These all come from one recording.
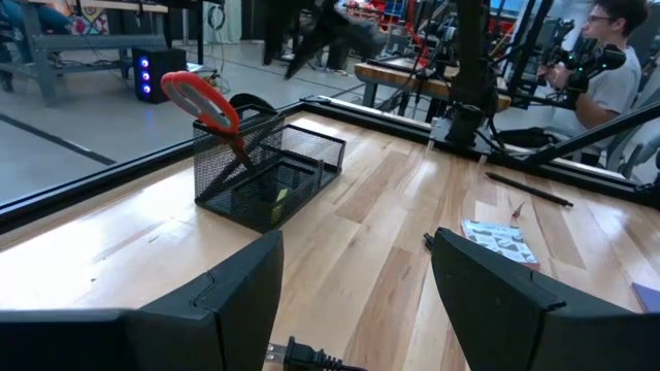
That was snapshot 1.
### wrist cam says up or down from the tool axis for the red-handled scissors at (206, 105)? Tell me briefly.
Needs to go up.

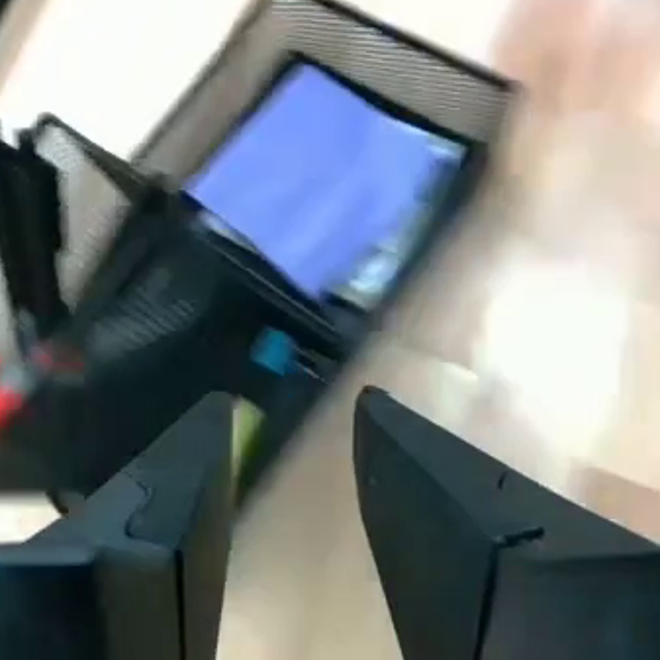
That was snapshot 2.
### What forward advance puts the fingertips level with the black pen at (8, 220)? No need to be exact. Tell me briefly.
Something like 8 centimetres.

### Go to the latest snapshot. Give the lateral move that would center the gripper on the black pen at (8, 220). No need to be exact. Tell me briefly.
8 centimetres left, approximately.

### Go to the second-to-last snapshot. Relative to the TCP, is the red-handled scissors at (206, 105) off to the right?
No.

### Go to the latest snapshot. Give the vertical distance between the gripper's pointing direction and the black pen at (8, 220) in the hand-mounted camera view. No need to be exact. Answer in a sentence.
Offset is 2 centimetres up.

